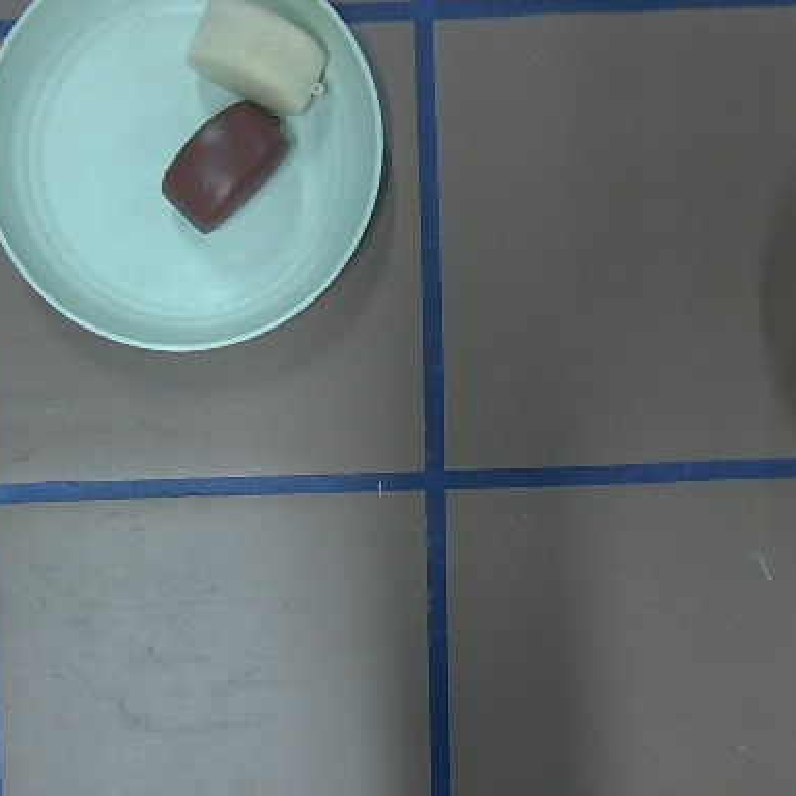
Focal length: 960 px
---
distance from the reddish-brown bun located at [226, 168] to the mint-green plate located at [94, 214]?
8.1 centimeters
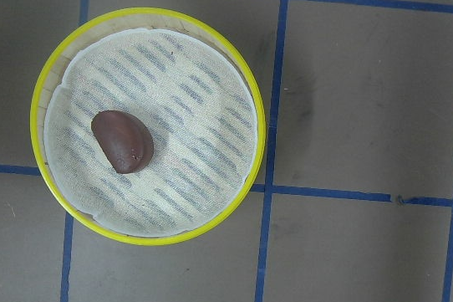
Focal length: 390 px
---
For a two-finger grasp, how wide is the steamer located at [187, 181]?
Looks like 22.7 centimeters.
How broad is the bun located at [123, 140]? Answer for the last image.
My estimate is 4.6 centimeters.
